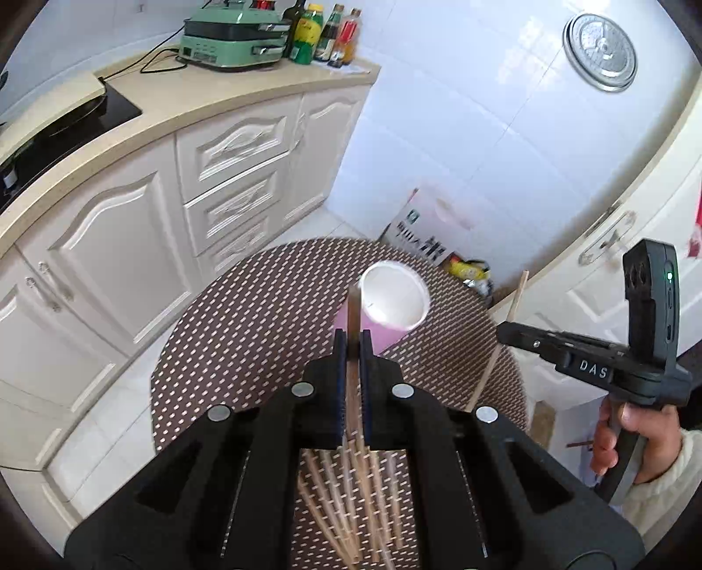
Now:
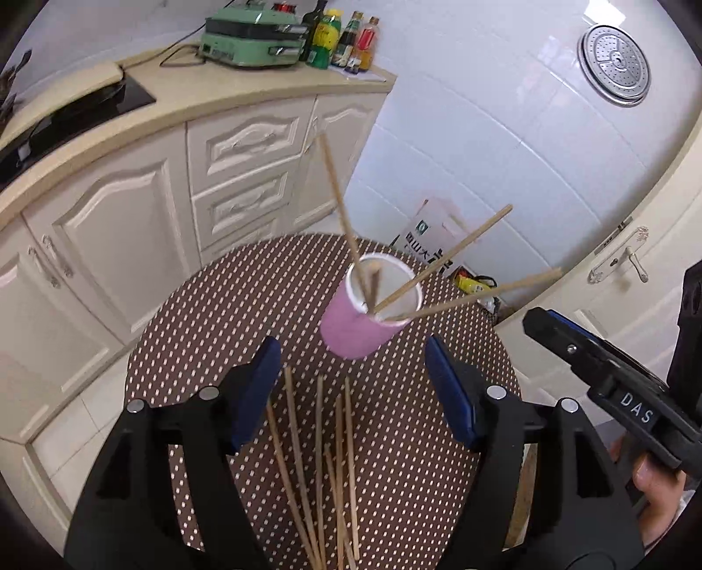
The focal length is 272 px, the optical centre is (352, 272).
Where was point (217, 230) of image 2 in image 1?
[211, 234]
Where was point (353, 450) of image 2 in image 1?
hidden
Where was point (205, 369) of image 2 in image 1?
[229, 384]
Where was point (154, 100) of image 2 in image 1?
[139, 111]
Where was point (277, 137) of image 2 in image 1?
[265, 138]
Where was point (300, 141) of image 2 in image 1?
[288, 139]
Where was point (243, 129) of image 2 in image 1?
[232, 133]
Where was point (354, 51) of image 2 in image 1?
[336, 45]
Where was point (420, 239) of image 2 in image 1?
[412, 228]
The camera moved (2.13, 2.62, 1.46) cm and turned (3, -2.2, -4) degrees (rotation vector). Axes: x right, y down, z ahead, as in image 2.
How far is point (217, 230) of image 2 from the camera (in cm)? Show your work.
Match in image 1: (211, 234)
Lens distortion: too large to triangulate
Estimated depth ≈ 77.4 cm
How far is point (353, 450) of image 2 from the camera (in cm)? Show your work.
Match in image 1: hidden, so can't triangulate
Estimated depth ≈ 25.6 cm
